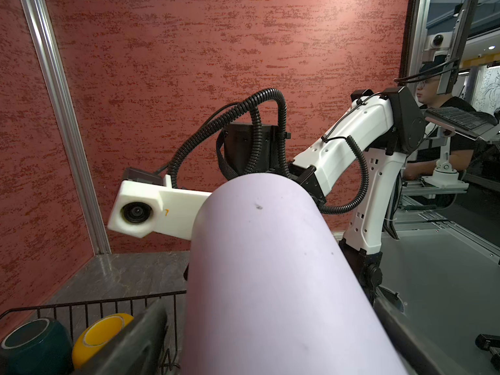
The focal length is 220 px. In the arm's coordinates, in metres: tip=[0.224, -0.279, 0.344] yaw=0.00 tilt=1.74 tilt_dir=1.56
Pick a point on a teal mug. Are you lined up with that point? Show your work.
Teal mug: at (32, 346)
Going straight down, the gripper lands: below the picture
Offset right in the picture ≈ -0.323 m
Offset up in the picture ≈ 0.152 m
Picture right, in the arm's axes = (cos(yaw), sin(yaw)) = (cos(0.00), sin(0.00)) = (1.000, 0.000)
Picture up, in the arm's axes = (-sin(yaw), cos(yaw)) = (0.000, 1.000)
Move = offset right × picture right + offset up × picture up = -0.323 × (1.000, 0.000) + 0.152 × (0.000, 1.000) = (-0.323, 0.152) m
New position = tip + move = (0.224, -0.279) + (-0.323, 0.152) = (-0.099, -0.127) m
Length of the move = √((-0.323)² + 0.152²) = 0.357 m
Lined up (within 0.02 m)? 0.357 ≥ 0.02, so no
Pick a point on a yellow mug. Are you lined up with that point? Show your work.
Yellow mug: at (103, 333)
Going straight down, the gripper lands: below the picture
Offset right in the picture ≈ -0.249 m
Offset up in the picture ≈ 0.177 m
Picture right, in the arm's axes = (cos(yaw), sin(yaw)) = (cos(0.00), sin(0.00)) = (1.000, 0.000)
Picture up, in the arm's axes = (-sin(yaw), cos(yaw)) = (0.000, 1.000)
Move = offset right × picture right + offset up × picture up = -0.249 × (1.000, 0.000) + 0.177 × (0.000, 1.000) = (-0.249, 0.177) m
New position = tip + move = (0.224, -0.279) + (-0.249, 0.177) = (-0.025, -0.102) m
Length of the move = √((-0.249)² + 0.177²) = 0.305 m
Lined up (within 0.02 m)? 0.305 ≥ 0.02, so no
